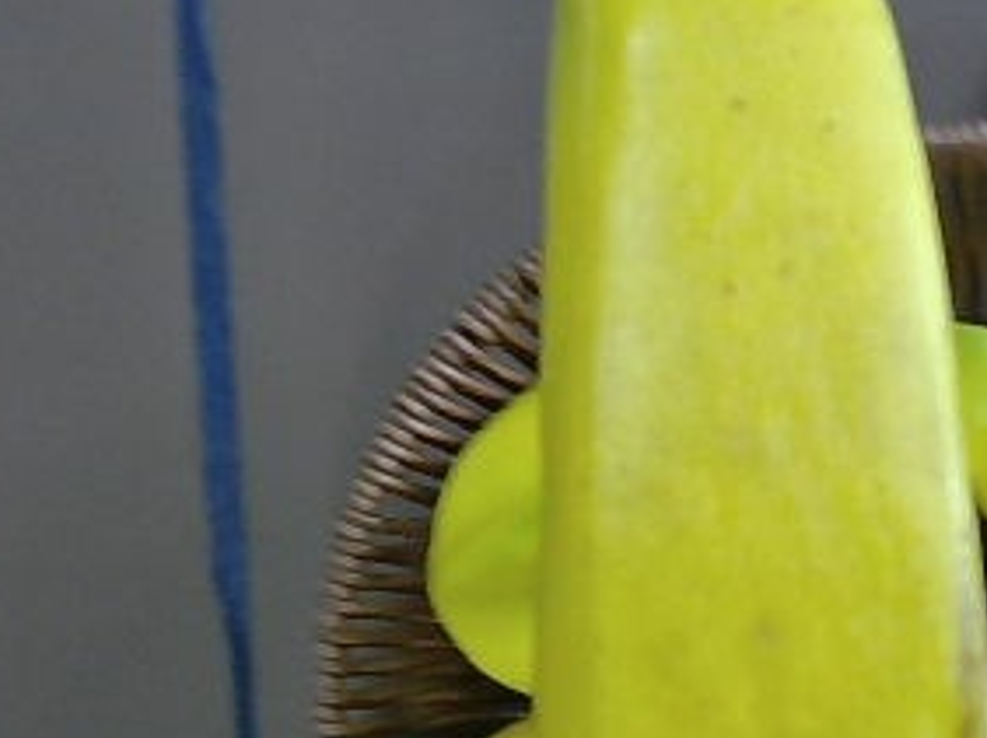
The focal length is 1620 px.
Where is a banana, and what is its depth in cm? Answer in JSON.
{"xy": [761, 599], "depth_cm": 10.6}
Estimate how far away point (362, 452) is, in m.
0.379
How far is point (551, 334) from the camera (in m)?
0.116
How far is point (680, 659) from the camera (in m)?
0.107
